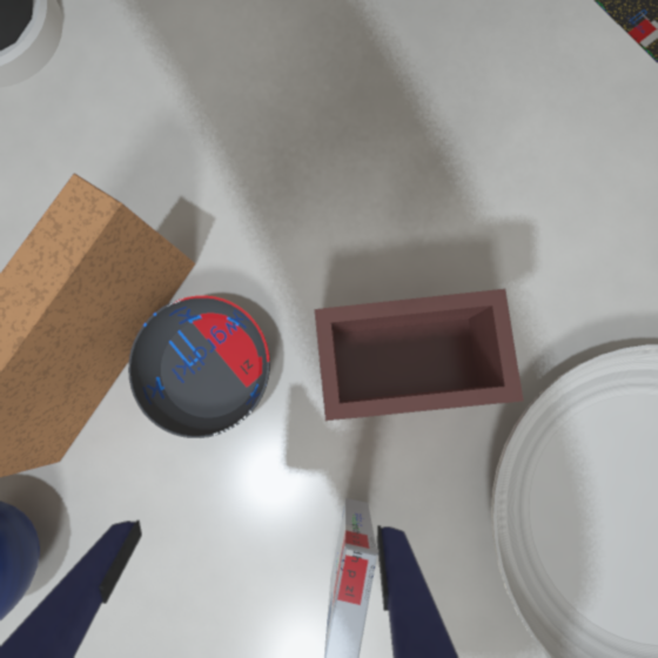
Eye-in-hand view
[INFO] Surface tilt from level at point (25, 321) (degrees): 1°
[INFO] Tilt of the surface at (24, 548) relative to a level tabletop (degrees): 88°
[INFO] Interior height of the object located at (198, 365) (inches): 0.8 inches
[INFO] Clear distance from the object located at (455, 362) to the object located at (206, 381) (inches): 1.2 inches
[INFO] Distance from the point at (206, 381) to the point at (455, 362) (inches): 6.0 inches
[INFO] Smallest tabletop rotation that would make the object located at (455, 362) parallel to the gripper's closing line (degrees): 7°
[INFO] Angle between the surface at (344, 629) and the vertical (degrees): 90°
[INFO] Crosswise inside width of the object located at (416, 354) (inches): 1.6 inches
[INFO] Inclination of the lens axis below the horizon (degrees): 82°
